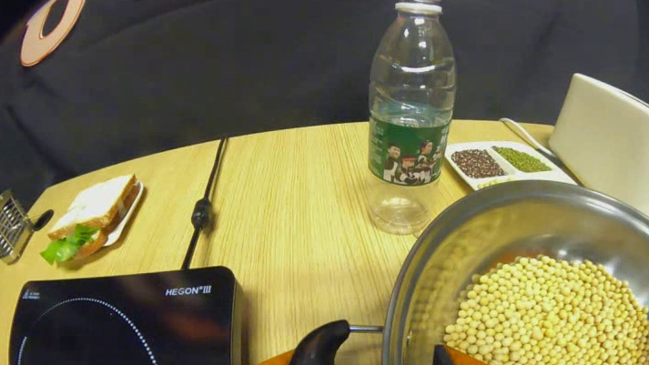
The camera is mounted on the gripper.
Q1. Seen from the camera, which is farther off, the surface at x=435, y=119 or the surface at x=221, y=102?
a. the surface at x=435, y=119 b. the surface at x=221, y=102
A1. b.

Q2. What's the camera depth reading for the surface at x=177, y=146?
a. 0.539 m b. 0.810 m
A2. a.

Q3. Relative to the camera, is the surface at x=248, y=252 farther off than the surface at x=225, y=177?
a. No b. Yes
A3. a.

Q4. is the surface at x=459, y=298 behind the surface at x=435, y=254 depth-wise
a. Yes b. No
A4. a.

